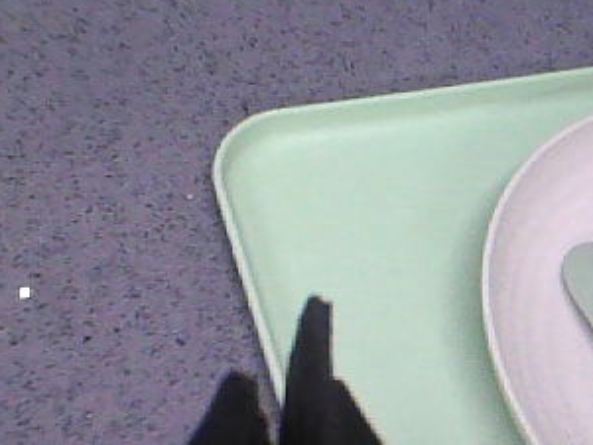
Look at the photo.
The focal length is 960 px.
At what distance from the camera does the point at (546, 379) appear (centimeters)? 34 centimeters
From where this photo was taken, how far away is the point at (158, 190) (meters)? 0.38 meters
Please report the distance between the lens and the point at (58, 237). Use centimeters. 36 centimeters
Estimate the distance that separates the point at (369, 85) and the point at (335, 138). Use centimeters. 4 centimeters
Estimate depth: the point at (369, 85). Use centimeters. 43 centimeters
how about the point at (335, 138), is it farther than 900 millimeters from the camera No
